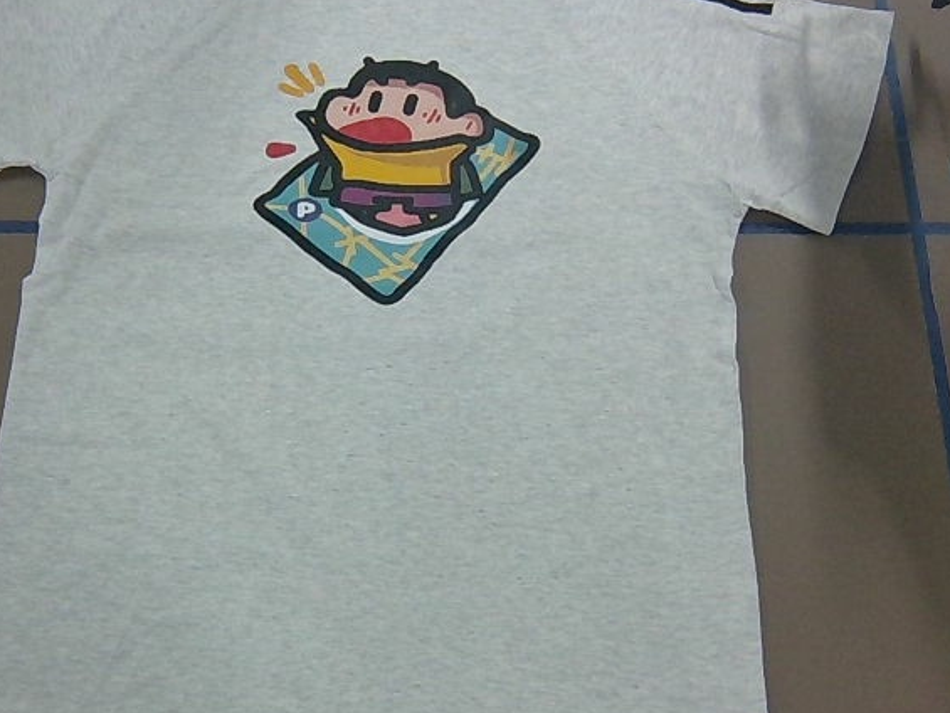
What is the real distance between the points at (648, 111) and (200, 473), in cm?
44.7
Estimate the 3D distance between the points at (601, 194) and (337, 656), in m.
0.397
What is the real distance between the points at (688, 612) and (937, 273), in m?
0.331
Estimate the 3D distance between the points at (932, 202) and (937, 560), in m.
0.281
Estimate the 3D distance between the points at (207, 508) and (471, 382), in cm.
20.8
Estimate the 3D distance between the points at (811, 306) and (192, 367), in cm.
46.1
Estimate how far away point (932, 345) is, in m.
0.867
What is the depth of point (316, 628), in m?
0.789
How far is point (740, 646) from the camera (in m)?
0.789
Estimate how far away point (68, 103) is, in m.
0.931
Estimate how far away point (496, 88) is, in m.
0.939
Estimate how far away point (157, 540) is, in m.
0.804
